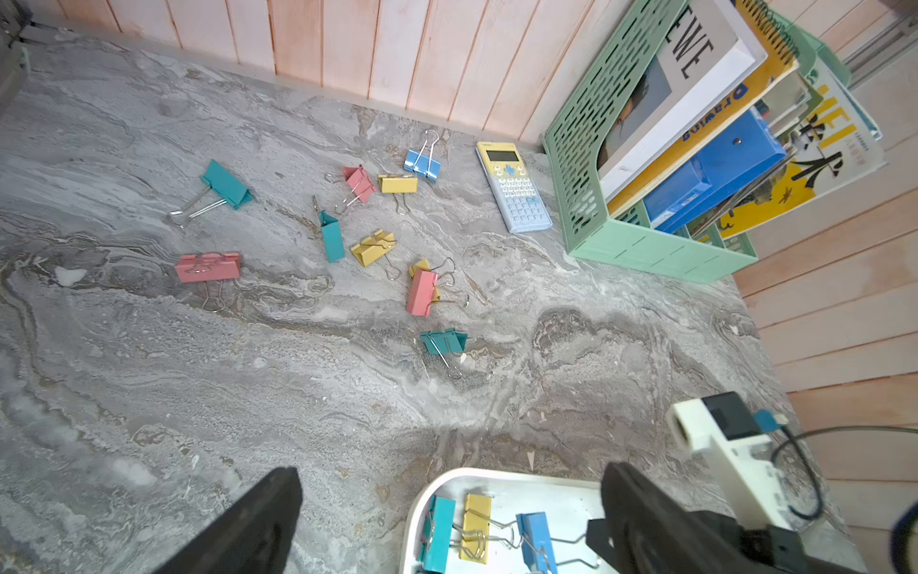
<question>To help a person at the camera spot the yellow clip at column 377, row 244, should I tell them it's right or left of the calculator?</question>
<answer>Left.</answer>
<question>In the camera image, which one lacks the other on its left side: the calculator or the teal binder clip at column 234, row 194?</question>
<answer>The teal binder clip.</answer>
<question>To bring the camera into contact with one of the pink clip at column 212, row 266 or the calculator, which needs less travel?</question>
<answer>The pink clip.</answer>
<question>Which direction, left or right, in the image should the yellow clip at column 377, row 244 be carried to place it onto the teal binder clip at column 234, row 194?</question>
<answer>Left.</answer>
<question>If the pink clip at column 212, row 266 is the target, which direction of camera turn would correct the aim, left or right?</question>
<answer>Left.</answer>
